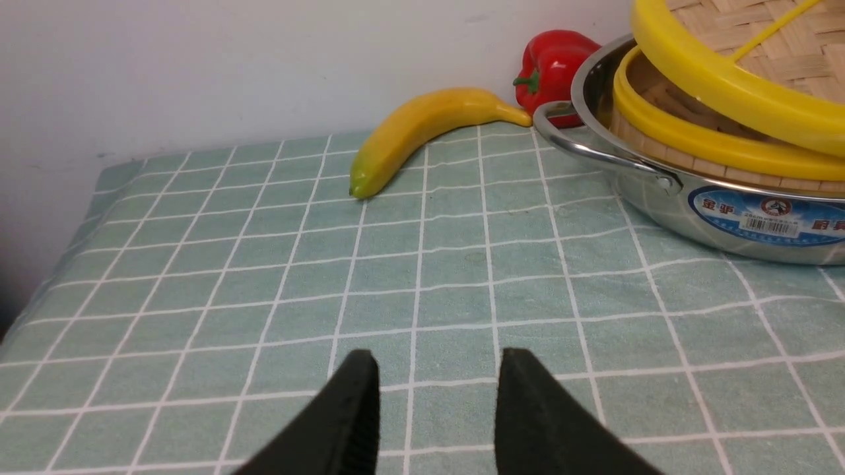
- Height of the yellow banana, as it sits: 34 millimetres
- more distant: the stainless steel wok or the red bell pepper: the red bell pepper
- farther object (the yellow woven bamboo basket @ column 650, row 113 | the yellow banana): the yellow banana
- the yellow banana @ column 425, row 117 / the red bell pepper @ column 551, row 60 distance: 112 millimetres
